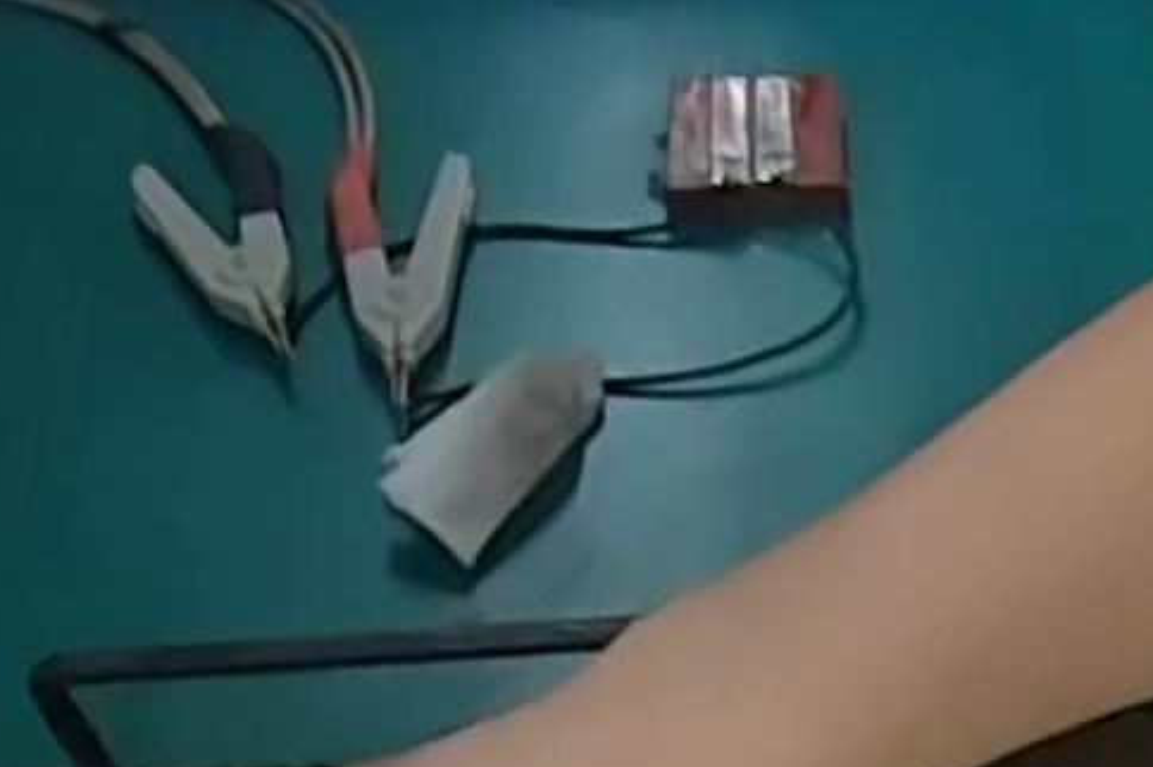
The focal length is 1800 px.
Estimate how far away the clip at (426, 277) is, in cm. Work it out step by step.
Edge pixels: (442, 159), (409, 406)
Real size ~ 6.4 cm
Apparent size = sqrt((442 - 409)**2 + (406 - 159)**2) = 249 px
Distance = focal length * real size / apparent size = 1800 * 6.4 / 249 = 46.3 cm
